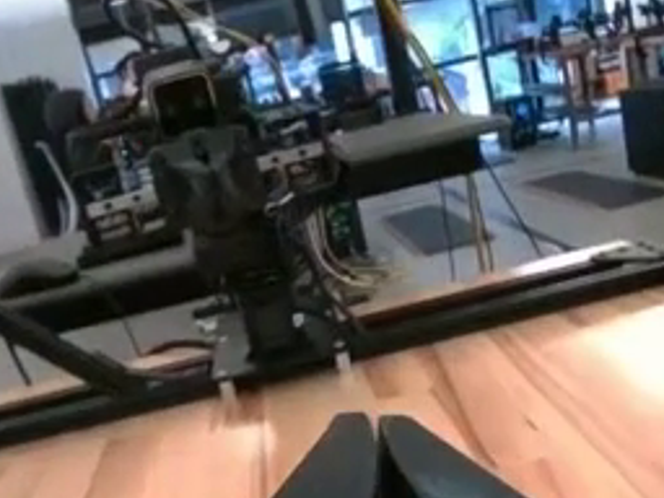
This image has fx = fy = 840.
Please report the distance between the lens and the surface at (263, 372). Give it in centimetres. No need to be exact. 75 centimetres
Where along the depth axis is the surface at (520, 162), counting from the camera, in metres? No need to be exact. 5.89 metres
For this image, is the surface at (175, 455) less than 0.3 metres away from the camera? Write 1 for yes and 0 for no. 0
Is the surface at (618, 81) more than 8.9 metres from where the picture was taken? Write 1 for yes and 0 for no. 0
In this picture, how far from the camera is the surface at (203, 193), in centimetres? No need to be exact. 57 centimetres
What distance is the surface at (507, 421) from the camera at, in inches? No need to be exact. 23 inches
